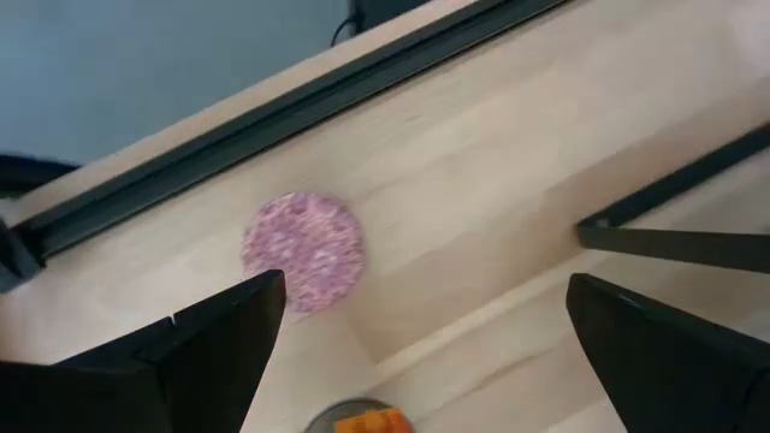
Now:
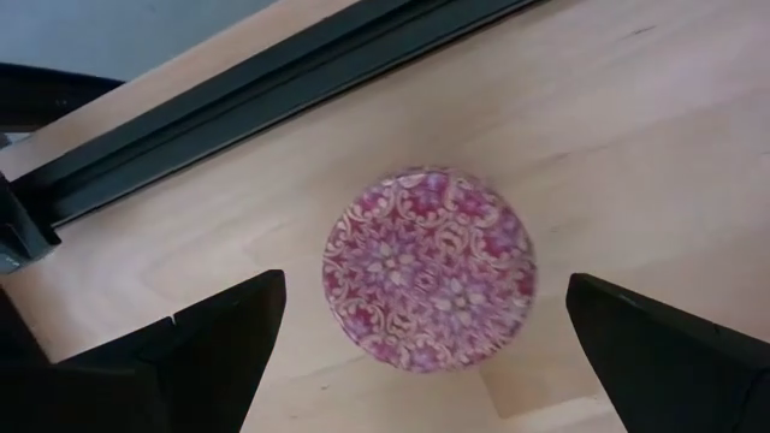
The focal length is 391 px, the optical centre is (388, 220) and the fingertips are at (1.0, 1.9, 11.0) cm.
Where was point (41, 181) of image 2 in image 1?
[35, 225]
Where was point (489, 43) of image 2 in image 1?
[332, 127]
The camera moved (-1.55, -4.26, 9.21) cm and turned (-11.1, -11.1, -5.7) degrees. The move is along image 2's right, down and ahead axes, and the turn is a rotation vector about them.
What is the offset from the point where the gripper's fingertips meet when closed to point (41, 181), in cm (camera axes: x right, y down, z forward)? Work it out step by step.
Same point in image 1: (35, 225)
Lens distortion: small
With the camera's turn undone = (35, 225) rotated by (11.1, 11.1, 5.7) degrees = (152, 125)
Disparity in x = 152 − 41 = 111 px
Pixels from centre = 152 − 388 = -236 px
Depth = (focal length × move right − pixels from centre × move ahead) / disparity = (391 × (-1.55) − (-236) × 9.21) / 111 = (-606.05 − (-2173.56)) / 111 = 1567.51 / 111 = 14.1 cm
Right of the camera ≈ -12.7 cm
Down from the camera ≈ -1.5 cm
Offset = (right, down, depth) − fingertips = (-12.7, -1.5, 14.1) − (1.0, 1.9, 11.0) = (-13.7, -3.4, 3.1) cm
If I closed now, would that point be between the fingertips? no
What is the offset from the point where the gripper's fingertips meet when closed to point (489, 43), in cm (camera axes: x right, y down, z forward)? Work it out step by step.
Same point in image 1: (332, 127)
Lens distortion: small
With the camera's turn undone = (332, 127) rotated by (11.1, 11.1, 5.7) degrees = (421, 41)
Disparity in x = 421 − 489 = -68 px
Pixels from centre = 421 − 388 = 33 px
Depth = (focal length × move right − pixels from centre × move ahead) / disparity = (391 × (-1.55) − 33 × 9.21) / (-68) = (-606.05 − 303.93) / (-68) = -909.98 / (-68) = 13.4 cm
Right of the camera = (x − centre x) × depth / focal length = (489 − 388) × 13.4 / 391 = 3.5 cm
Down from the camera = (y − centre y) × depth / focal length = (43 − 220) × 13.4 / 391 = -6.1 cm
Offset = (right, down, depth) − fingertips = (3.5, -6.1, 13.4) − (1.0, 1.9, 11.0) = (2.5, -8.0, 2.4) cm
If I closed now, would that point be between the fingertips? no
